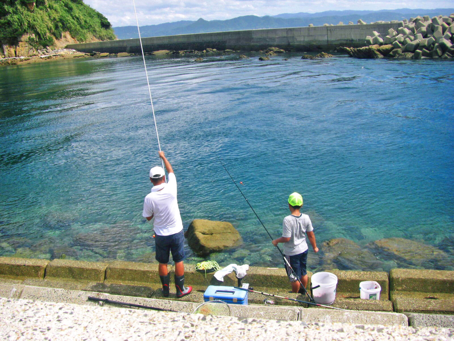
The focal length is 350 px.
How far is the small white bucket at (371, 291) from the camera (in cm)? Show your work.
Edges: (359, 289), (381, 289)
True span ≈ 25.9 cm
Span in the image = 381 - 359 = 22 px
Distance = focal length * true span / span in the image = 350 * 25.9 / 22 = 412.0 cm
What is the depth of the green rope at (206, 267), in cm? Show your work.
Edges: (195, 267), (221, 268)
True span ≈ 36.9 cm
Span in the image = sqrt((221 - 195)^2 + (268 - 267)^2) = 26 px
Distance = focal length * true span / span in the image = 350 * 36.9 / 26 = 496.7 cm
